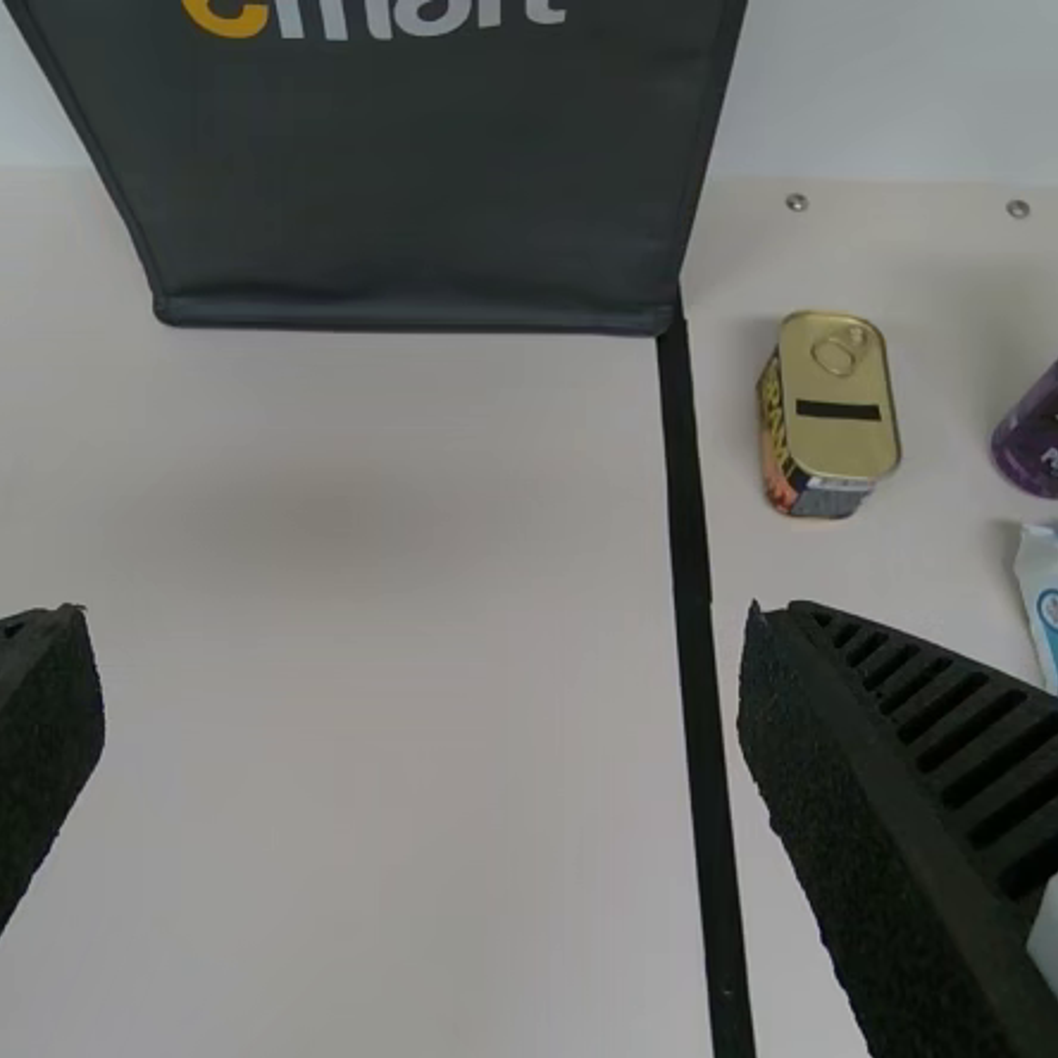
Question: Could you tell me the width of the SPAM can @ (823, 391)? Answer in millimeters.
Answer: 64 millimeters

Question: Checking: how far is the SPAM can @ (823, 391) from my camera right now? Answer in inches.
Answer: Approximately 18.5 inches.

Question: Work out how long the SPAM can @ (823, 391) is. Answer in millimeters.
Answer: Approximately 108 millimeters.

